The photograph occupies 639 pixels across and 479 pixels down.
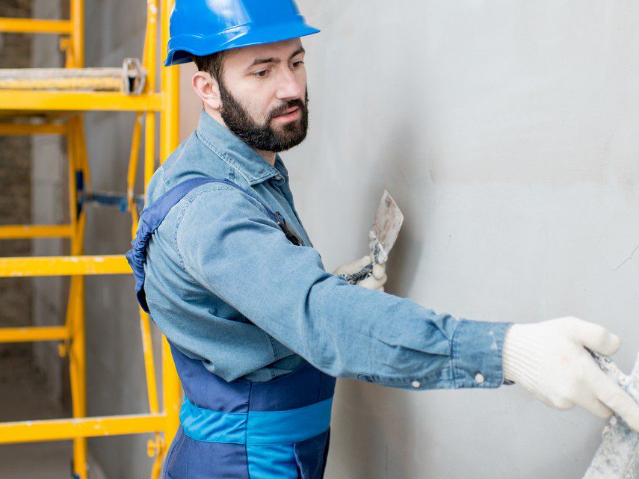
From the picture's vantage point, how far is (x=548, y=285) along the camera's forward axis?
1.33m

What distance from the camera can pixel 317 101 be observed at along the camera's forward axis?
2.21 meters

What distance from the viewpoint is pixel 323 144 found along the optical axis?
7.18 ft

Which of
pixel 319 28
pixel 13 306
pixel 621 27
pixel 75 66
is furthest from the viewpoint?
pixel 13 306

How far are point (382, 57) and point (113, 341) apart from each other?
10.5 ft

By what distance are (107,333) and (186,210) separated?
3554 millimetres

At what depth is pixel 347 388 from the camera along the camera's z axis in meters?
2.13

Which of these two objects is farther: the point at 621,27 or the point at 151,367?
the point at 151,367

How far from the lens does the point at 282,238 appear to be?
133 centimetres

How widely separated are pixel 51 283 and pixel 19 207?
4.03ft

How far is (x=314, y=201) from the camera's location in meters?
2.28

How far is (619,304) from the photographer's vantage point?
119 centimetres

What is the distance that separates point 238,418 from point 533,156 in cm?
70

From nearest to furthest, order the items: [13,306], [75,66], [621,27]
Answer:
[621,27] → [75,66] → [13,306]

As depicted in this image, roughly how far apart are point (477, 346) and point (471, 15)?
0.63 meters

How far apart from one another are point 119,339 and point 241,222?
3.33 meters

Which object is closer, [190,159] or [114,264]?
[190,159]

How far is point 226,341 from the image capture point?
1.60m

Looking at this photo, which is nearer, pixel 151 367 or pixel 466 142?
pixel 466 142

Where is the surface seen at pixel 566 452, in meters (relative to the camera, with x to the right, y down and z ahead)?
(0.35, 0.30, 1.30)

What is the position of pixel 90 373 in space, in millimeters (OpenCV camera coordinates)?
(-1305, 764, 5435)

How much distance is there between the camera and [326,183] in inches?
85.9

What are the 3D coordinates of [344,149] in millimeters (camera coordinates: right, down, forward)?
(55, -201, 2063)
